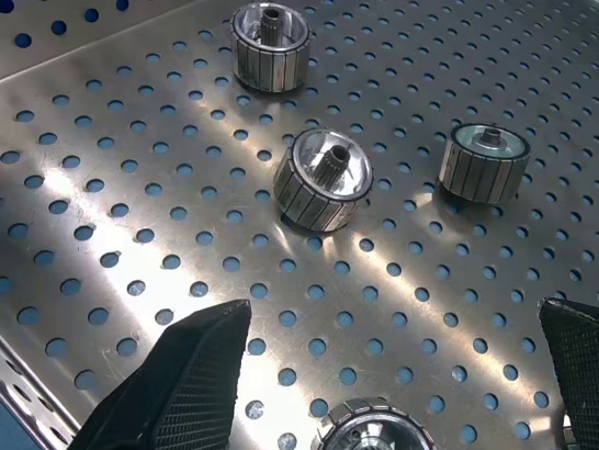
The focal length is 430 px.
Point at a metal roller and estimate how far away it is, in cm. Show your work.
Pixel: (271, 33)
Opposite edges: (233, 47), (308, 47)
Size in pixels = 308 - 233 = 75 px
True size ~ 3.7 cm
Distance = focal length * true size / size in pixels = 430 * 3.7 / 75 = 21.2 cm
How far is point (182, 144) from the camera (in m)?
0.20
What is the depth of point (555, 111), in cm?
28.0
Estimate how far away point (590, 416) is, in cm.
8.2
